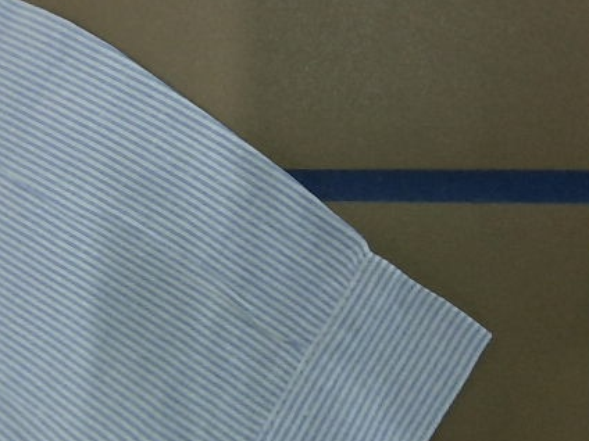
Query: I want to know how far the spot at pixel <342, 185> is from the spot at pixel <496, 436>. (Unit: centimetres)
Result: 8.7 cm.
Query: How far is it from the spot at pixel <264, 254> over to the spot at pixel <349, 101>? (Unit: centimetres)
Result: 5.4 cm.
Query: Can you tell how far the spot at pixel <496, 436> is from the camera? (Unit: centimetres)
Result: 18.7 cm.
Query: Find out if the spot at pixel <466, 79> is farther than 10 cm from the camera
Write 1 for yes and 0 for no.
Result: 1
